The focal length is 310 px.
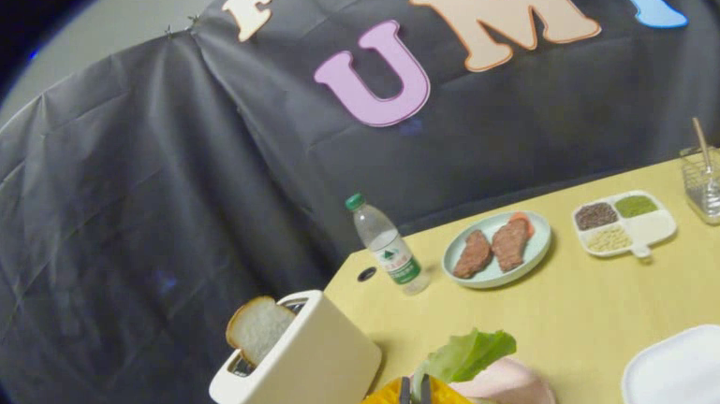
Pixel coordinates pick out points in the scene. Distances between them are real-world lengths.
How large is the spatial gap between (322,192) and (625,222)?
0.856 m

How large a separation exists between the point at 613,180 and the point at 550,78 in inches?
12.44

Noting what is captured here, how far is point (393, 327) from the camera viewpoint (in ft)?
1.610

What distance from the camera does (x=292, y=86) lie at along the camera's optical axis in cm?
91.4

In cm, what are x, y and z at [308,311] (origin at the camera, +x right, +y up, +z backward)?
(-6.9, -15.3, -36.0)

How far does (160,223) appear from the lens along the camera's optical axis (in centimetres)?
77.8

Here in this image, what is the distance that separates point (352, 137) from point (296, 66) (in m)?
0.338

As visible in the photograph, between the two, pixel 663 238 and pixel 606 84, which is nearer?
pixel 663 238

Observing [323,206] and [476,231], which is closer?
[476,231]

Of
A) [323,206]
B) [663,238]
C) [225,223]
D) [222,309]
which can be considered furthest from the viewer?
[323,206]

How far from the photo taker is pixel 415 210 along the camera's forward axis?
2.997 feet

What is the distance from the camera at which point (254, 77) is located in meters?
0.951

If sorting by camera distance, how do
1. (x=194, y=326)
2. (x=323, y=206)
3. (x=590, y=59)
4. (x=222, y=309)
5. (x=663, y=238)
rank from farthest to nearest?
(x=323, y=206) > (x=222, y=309) > (x=194, y=326) > (x=590, y=59) > (x=663, y=238)

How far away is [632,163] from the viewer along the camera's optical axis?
0.538m

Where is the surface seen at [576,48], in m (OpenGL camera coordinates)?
(0.455, 0.458, -0.501)

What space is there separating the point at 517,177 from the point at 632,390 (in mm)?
664

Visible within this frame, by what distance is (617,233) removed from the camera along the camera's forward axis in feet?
1.145

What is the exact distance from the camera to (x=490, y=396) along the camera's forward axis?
243mm

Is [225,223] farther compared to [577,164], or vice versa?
[225,223]

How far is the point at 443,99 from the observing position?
0.736 m

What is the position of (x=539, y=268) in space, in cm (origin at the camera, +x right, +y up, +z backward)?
(28.1, -11.3, -41.3)

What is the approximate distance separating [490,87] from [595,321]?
0.638 metres

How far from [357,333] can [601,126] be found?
74.0 cm
